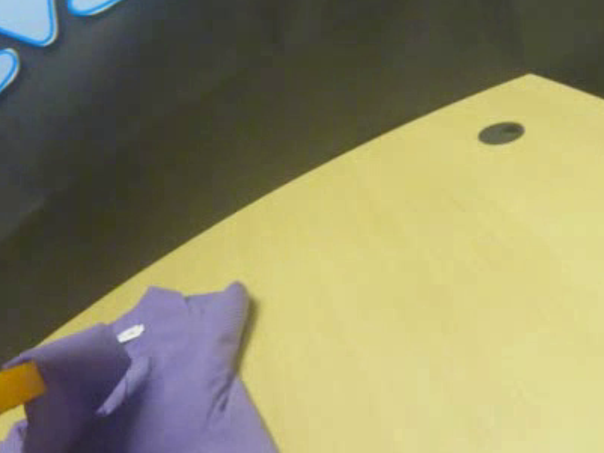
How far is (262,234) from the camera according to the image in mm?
602

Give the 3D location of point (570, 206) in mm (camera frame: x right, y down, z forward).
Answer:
(224, -29, 368)

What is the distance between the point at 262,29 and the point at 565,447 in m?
0.575

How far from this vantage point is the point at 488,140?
20.78 inches

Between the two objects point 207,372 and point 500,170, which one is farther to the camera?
point 500,170

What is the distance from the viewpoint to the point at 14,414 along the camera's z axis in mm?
596

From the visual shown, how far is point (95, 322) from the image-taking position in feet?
2.182

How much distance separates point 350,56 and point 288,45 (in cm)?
8.2

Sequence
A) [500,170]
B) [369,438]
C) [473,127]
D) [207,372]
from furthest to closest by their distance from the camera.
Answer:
[473,127] → [500,170] → [207,372] → [369,438]

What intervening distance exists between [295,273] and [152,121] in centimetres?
30.3

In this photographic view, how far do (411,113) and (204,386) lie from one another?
0.497m

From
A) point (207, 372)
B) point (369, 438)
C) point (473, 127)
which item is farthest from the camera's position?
point (473, 127)

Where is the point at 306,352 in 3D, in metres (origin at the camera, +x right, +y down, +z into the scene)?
(0.003, 0.116, 0.383)

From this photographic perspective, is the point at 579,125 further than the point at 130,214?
No

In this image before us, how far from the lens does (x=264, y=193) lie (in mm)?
692

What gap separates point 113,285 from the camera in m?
0.717

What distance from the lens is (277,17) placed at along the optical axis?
1.809 ft

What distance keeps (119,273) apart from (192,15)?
43.0 centimetres

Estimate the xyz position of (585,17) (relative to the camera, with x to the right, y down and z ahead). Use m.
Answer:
(0.375, -0.374, 0.557)

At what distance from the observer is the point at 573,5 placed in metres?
0.551

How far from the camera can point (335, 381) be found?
339 millimetres

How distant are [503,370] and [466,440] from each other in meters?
0.058

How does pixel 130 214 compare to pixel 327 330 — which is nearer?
pixel 327 330
